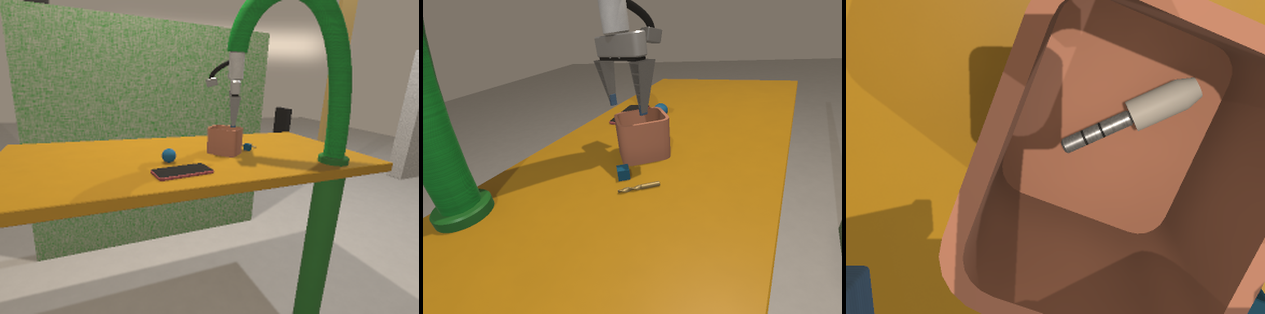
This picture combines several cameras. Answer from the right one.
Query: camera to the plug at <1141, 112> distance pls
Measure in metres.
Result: 0.195m
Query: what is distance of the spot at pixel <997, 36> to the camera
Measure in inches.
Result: 8.0in
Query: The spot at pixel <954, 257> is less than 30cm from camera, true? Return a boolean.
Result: true
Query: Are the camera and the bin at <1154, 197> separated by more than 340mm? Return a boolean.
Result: false
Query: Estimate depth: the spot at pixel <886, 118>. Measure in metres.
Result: 0.215m
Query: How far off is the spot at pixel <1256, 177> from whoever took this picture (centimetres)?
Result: 15.2cm
